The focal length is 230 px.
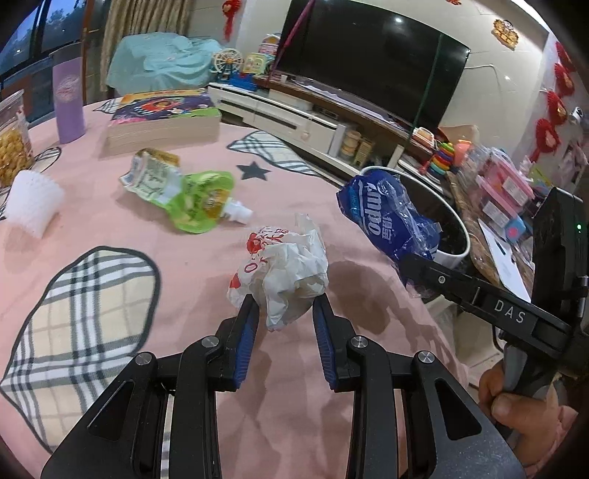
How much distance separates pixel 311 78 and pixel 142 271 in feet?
5.283

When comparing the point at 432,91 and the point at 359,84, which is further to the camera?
the point at 359,84

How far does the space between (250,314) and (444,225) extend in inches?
14.89

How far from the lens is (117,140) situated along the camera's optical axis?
236 mm

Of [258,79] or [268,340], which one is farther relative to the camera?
[258,79]

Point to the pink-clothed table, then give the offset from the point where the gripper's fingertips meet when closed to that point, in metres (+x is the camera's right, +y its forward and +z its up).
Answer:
[110, 236], offset (-0.157, 0.033, 0.041)

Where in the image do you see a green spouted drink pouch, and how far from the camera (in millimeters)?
(184, 199), 197 millimeters

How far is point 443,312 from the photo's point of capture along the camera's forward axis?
0.667 m

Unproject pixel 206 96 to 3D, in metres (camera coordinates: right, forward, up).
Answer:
(-0.148, 0.353, 0.281)

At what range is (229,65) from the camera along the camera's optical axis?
140.6 cm

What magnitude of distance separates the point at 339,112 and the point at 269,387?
1.403m

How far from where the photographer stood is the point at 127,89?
124.1cm

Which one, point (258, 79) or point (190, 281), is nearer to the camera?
point (190, 281)

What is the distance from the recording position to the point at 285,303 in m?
0.100

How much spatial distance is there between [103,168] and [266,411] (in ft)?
1.074

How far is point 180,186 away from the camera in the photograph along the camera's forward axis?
0.634 feet

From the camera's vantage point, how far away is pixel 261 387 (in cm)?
12.1

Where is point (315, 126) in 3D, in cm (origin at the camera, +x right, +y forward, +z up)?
(19.4, 125.3, 71.2)

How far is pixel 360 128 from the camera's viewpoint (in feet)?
4.113
